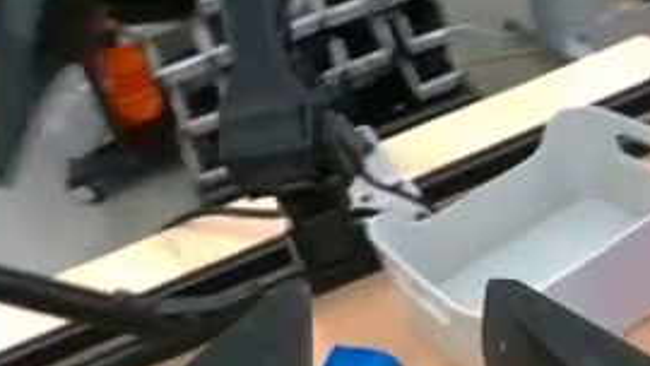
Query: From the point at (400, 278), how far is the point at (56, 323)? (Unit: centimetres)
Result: Approx. 32.6 centimetres.
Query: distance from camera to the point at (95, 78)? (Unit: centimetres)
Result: Approx. 260.5 centimetres.
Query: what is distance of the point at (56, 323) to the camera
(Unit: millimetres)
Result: Approx. 661 millimetres.
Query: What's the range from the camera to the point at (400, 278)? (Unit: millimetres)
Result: Approx. 502 millimetres.
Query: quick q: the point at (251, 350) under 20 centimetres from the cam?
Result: Yes.
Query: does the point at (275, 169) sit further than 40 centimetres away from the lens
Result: Yes.
